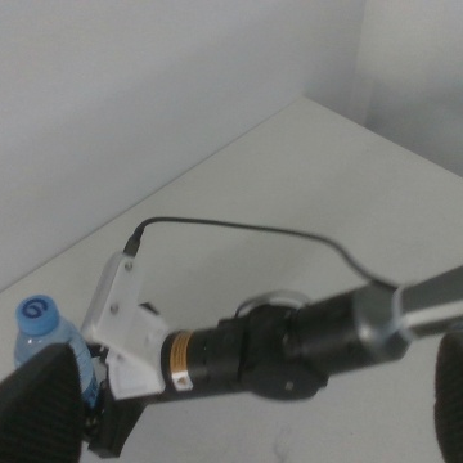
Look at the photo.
* **the bottle at (45, 328) horizontal offset from tool tip:** left: 164 mm
